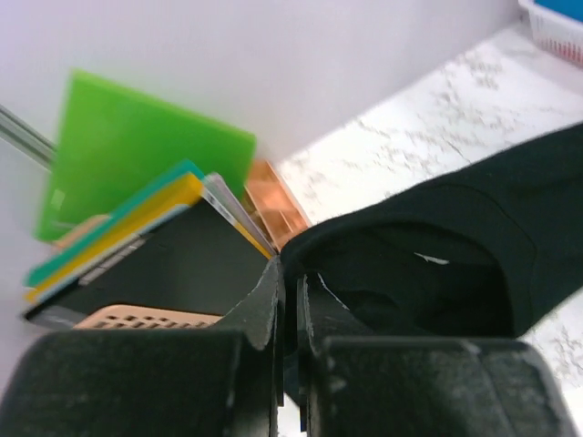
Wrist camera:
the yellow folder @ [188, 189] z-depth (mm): 393
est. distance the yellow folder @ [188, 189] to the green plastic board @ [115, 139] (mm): 235
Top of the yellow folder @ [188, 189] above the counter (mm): 322
